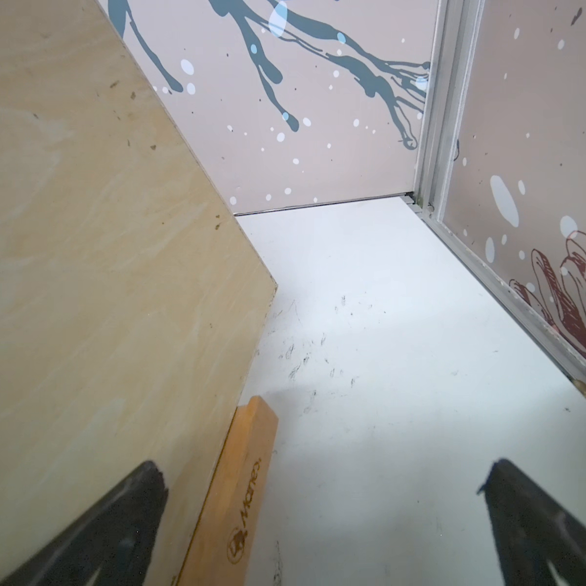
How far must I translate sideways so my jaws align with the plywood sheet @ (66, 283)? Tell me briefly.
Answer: Close to 3.4 inches to the left.
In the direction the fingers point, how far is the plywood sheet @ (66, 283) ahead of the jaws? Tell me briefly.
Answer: 1.3 inches.
